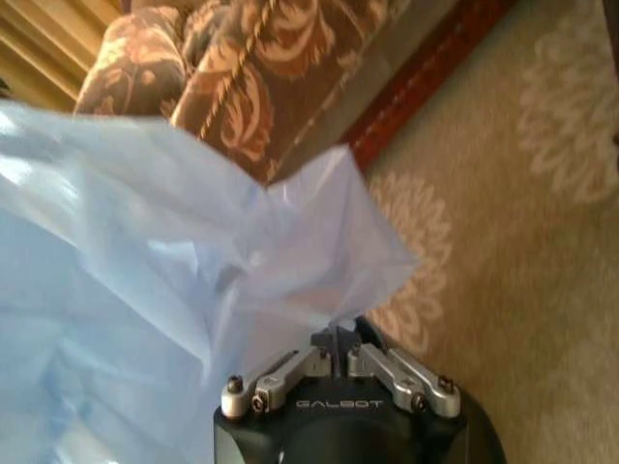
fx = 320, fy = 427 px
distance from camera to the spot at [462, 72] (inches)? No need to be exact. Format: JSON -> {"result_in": 30}
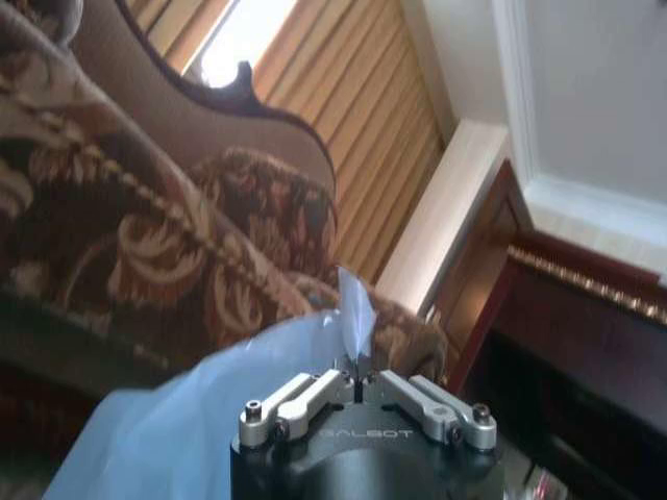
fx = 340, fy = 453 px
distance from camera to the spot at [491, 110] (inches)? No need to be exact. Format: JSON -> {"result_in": 108}
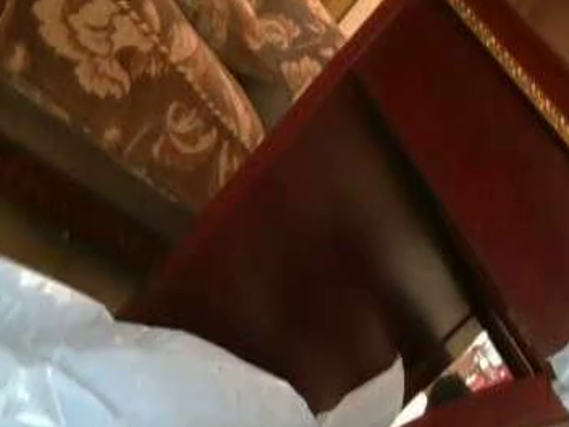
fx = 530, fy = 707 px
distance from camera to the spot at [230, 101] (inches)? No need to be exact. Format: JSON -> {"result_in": 45}
